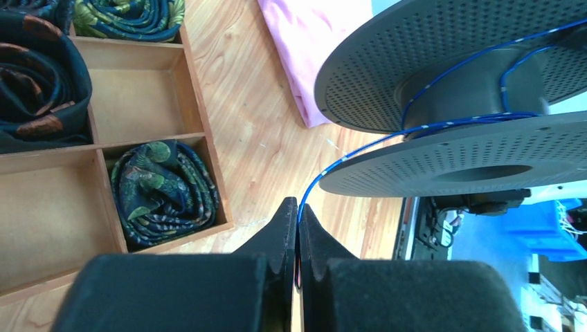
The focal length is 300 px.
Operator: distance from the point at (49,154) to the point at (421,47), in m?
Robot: About 0.245m apart.
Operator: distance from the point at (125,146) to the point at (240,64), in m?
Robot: About 0.186m apart.
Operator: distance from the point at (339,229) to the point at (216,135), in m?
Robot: About 0.206m apart.
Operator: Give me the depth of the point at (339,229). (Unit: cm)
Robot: That's 41.0cm.
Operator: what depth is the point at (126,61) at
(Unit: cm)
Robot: I'd say 26.8cm.
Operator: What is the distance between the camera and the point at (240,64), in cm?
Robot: About 36.5cm.
